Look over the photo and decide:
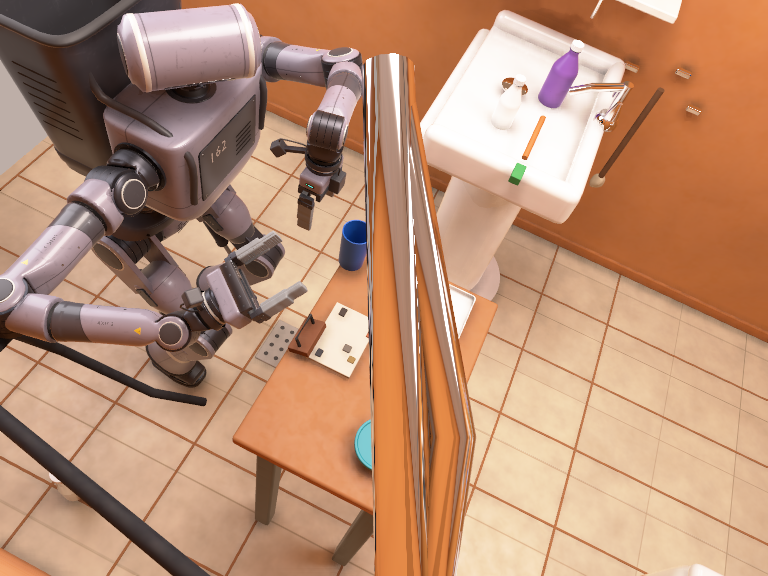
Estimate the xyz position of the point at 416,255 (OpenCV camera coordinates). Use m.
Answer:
(0.024, -0.024, 0.452)

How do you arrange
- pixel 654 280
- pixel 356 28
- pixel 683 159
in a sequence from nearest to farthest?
pixel 683 159, pixel 356 28, pixel 654 280

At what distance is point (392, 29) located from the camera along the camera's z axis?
7.503 feet

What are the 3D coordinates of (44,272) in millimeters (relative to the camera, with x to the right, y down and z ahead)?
(-575, -26, 1034)

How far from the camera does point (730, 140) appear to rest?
2.073 m

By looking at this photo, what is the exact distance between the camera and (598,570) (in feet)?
6.621

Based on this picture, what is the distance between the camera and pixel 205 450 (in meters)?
1.989

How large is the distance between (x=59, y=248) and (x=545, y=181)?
113.6 centimetres

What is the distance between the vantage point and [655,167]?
2.266m

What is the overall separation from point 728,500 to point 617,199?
1.198m

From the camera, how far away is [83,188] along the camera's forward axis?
44.07 inches

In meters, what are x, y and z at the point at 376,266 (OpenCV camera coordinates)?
(-0.006, -0.016, 0.450)

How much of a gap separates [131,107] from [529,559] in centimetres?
176.8

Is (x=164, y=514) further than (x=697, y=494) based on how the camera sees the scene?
No

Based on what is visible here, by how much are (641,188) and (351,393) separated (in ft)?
5.259

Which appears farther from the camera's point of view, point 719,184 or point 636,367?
point 636,367

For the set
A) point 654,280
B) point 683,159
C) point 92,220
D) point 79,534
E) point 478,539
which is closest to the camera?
point 92,220

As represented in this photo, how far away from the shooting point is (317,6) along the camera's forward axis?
7.696ft

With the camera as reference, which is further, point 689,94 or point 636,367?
point 636,367

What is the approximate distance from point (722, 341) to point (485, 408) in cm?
116.9

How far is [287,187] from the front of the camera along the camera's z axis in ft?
8.683

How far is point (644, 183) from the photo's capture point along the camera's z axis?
233.6 centimetres

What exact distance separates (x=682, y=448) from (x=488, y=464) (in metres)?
0.787
